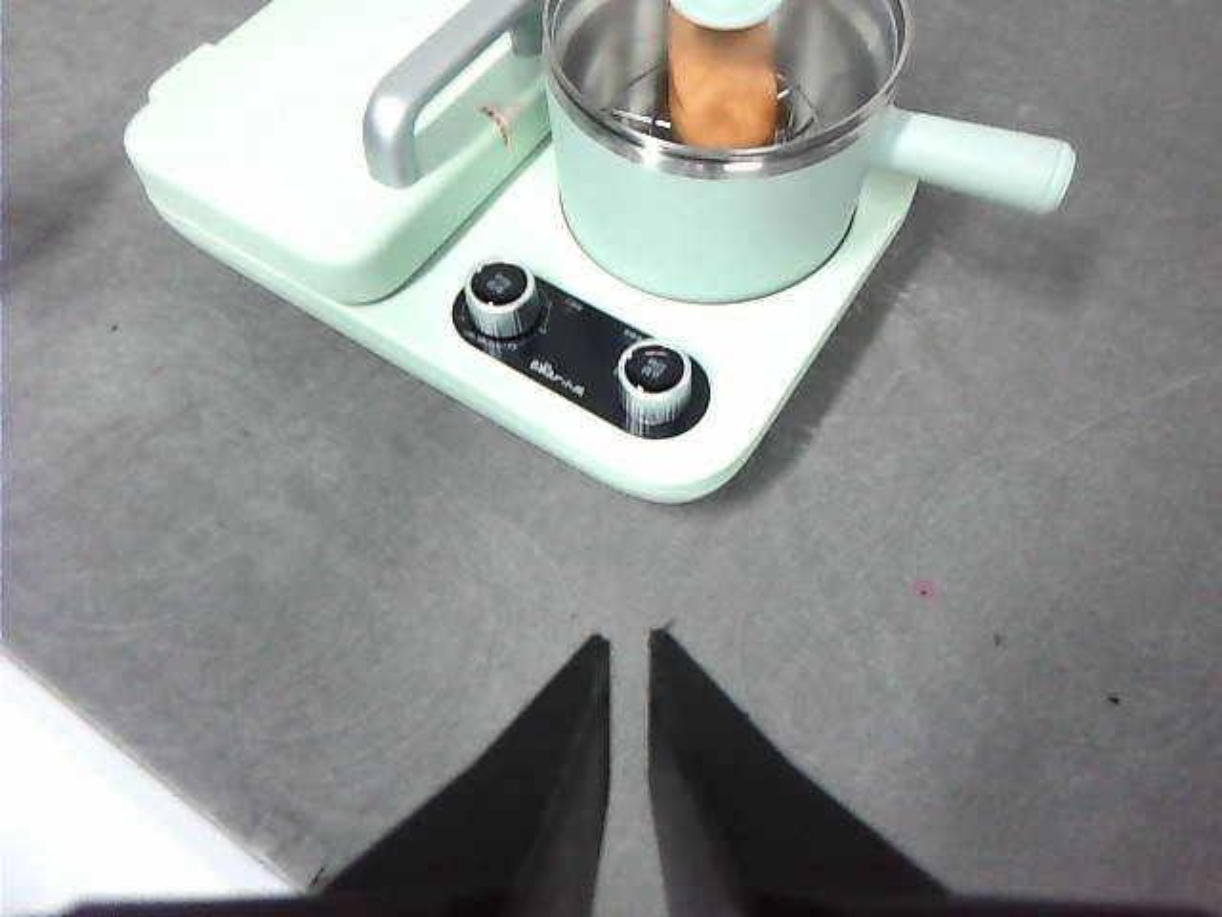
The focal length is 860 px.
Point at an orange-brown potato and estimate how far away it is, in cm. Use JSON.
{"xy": [722, 71], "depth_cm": 37.7}
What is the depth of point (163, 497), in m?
0.431
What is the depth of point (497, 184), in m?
0.445
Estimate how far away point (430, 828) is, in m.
0.075
